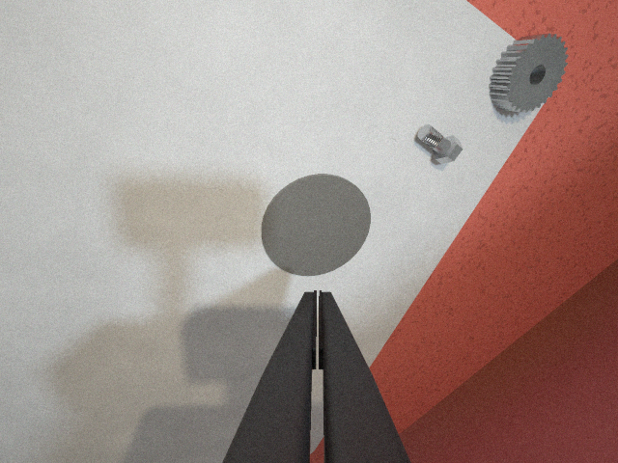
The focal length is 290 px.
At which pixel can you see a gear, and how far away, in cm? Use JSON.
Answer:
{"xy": [519, 68], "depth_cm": 20.5}

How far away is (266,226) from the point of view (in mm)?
227

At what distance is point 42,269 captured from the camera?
203mm

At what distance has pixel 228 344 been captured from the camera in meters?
0.28

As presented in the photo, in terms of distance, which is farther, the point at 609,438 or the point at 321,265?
the point at 609,438

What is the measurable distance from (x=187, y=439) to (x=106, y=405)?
108 mm

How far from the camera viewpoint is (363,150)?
8.77 inches

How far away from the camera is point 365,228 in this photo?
25.3 cm

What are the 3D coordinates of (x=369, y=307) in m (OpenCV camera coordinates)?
(0.064, 0.081, 0.309)

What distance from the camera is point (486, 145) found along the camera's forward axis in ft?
0.82

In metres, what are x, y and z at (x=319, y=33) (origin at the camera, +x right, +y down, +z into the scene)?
(0.006, -0.122, 0.178)

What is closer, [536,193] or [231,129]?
[231,129]

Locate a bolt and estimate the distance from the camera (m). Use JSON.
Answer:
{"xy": [440, 144], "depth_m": 0.220}

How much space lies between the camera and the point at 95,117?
169 millimetres

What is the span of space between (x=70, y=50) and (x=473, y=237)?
349mm

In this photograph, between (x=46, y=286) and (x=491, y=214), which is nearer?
(x=46, y=286)

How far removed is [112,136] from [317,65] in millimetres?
134

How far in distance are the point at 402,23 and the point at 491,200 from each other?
185 mm

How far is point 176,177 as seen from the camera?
19.7 cm

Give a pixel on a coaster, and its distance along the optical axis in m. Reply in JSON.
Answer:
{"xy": [315, 225], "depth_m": 0.238}
